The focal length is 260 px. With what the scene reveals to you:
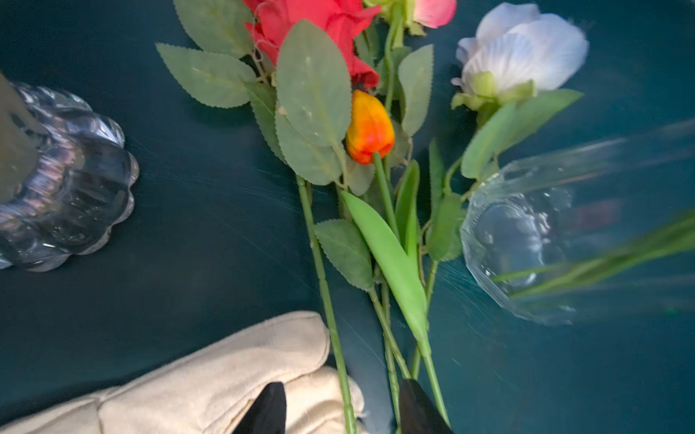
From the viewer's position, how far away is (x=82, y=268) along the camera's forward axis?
0.134 m

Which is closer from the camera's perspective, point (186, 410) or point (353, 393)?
point (186, 410)

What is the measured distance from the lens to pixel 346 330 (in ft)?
0.554

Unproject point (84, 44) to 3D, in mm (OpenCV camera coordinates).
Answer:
(-153, -93, 155)

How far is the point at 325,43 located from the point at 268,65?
0.144 ft

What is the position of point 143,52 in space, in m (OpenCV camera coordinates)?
(-0.125, -0.094, 0.163)

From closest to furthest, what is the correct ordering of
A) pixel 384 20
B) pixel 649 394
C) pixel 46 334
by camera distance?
pixel 46 334
pixel 384 20
pixel 649 394

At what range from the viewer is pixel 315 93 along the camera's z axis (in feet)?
0.448

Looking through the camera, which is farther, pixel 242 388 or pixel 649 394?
pixel 649 394

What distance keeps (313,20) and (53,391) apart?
21.5cm

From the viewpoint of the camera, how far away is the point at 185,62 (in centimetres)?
14.9

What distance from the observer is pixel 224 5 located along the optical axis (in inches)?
6.42

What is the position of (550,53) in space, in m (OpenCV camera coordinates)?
(0.128, -0.095, 0.171)

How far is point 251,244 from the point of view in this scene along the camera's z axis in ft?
0.529

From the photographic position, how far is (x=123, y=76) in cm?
15.8

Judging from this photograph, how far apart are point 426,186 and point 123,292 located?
0.205 metres

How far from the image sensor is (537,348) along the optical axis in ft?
0.693

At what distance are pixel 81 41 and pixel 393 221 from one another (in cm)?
20.7

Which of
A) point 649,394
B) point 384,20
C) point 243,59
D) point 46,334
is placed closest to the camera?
point 46,334

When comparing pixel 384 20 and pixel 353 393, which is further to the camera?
pixel 384 20

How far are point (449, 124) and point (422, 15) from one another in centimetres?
7.6

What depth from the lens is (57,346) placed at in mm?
125

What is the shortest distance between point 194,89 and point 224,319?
0.126 metres
